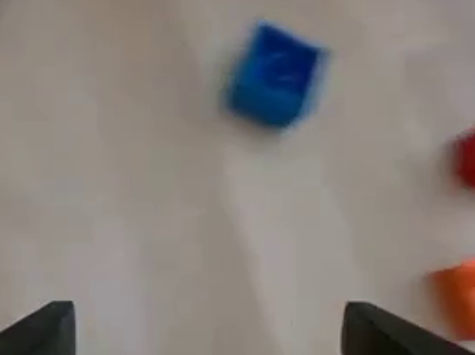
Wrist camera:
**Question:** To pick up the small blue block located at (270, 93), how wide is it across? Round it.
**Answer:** 3 centimeters

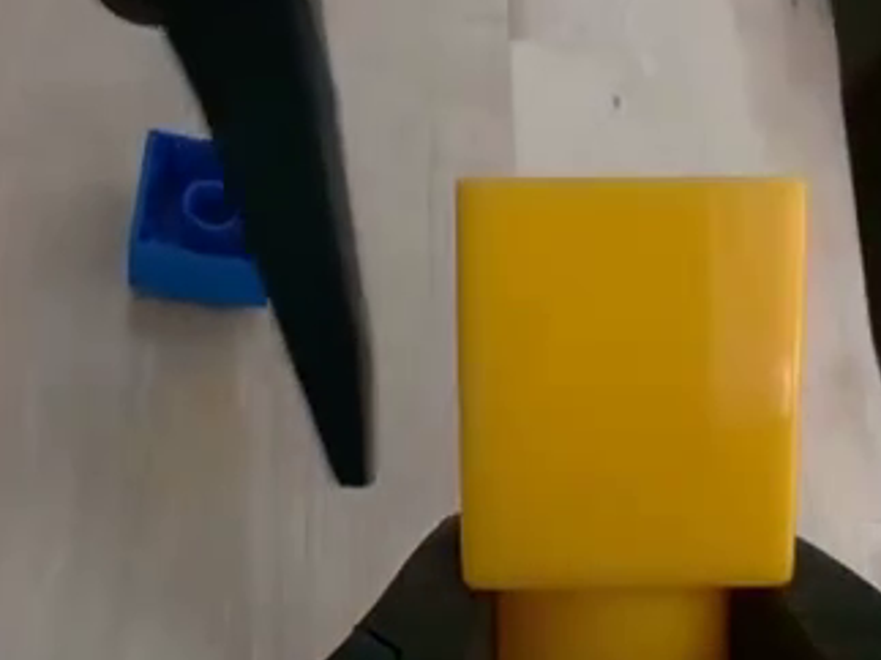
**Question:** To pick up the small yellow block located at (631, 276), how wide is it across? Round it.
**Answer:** 3 centimeters

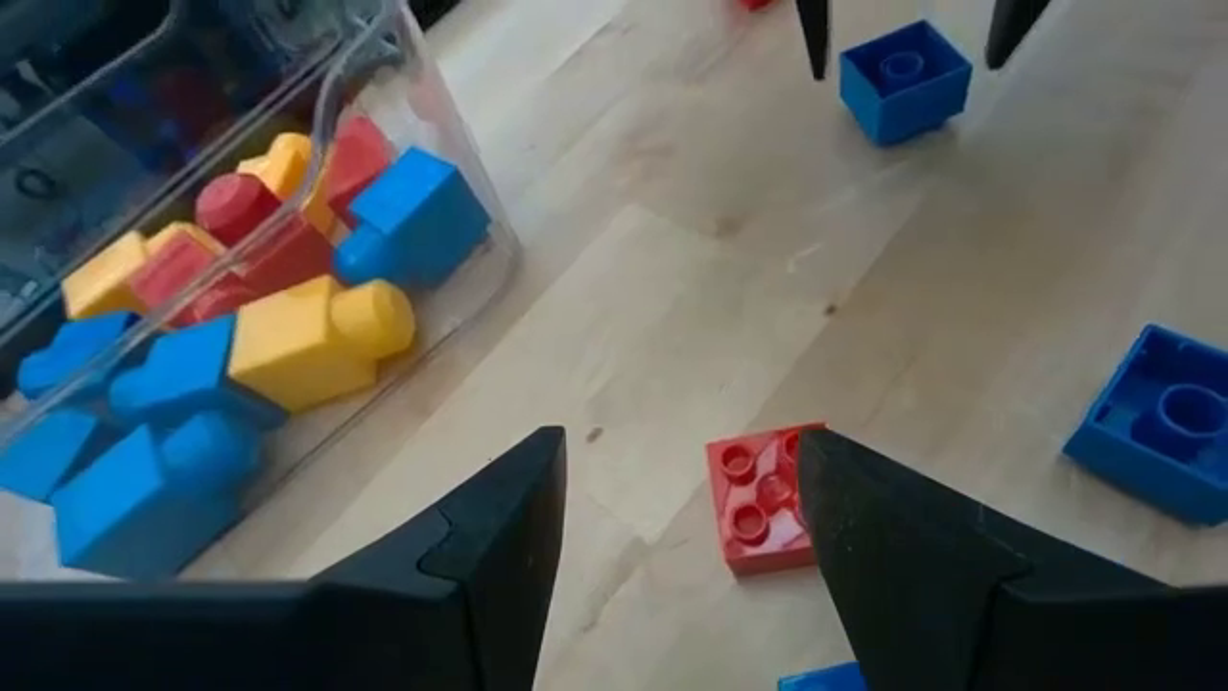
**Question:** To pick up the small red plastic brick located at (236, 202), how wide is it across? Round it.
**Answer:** 3 centimeters

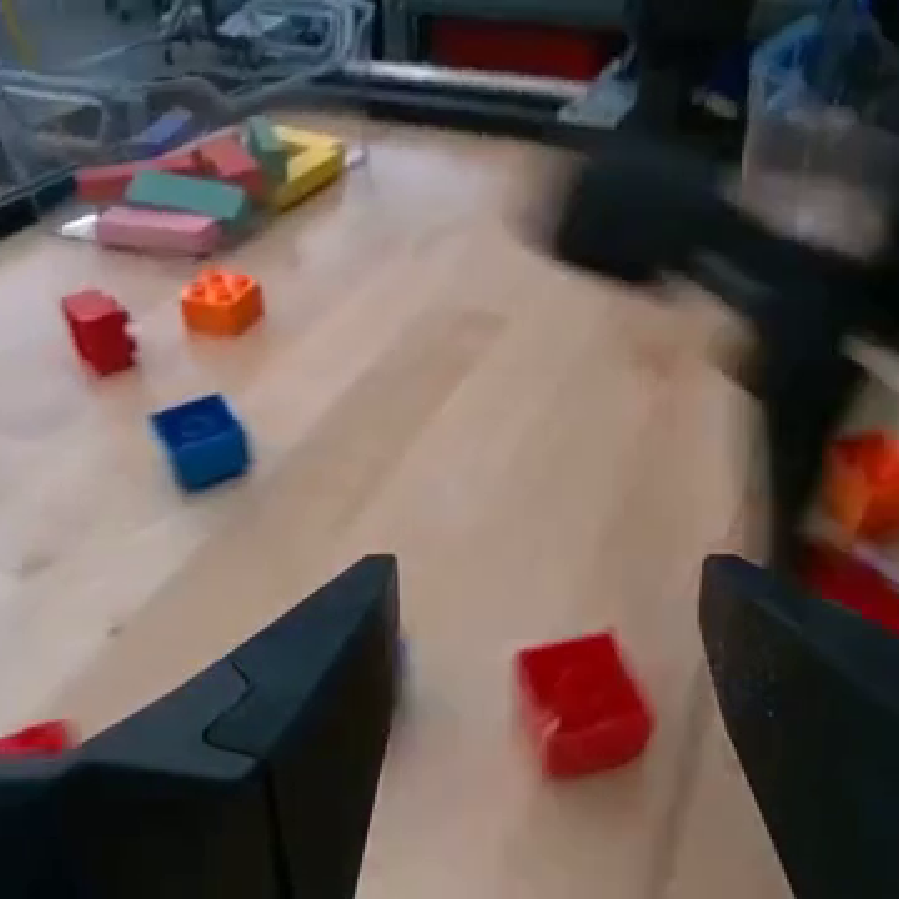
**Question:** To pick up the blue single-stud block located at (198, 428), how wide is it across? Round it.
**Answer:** 3 centimeters

